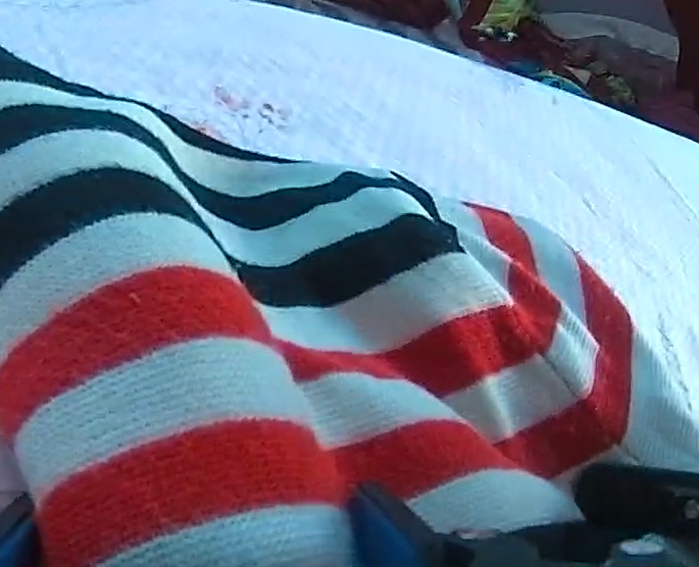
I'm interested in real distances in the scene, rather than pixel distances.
Euclidean pixel x=152, y=324–pixel x=250, y=453: 3.3 centimeters.
Euclidean pixel x=173, y=99–pixel x=585, y=27: 130.5 centimeters.
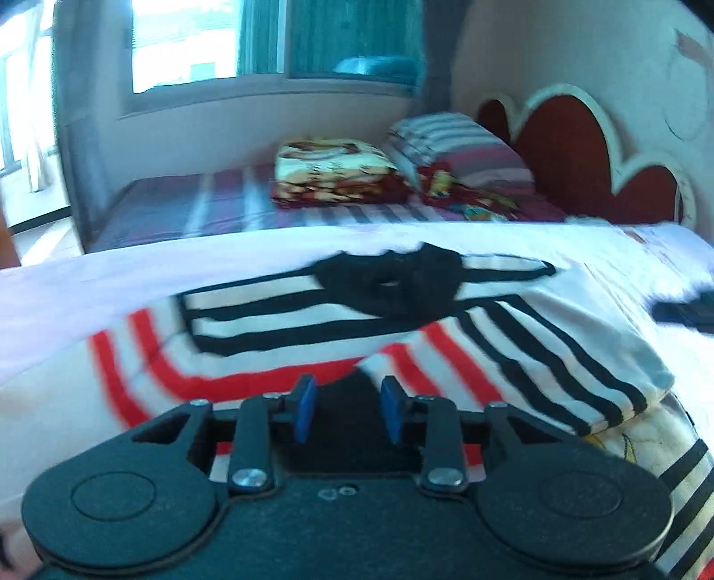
Euclidean pixel x=342, y=264–pixel x=239, y=366: 13.7 centimeters.
Euclidean pixel x=341, y=366–pixel x=241, y=167: 159.1 centimeters.
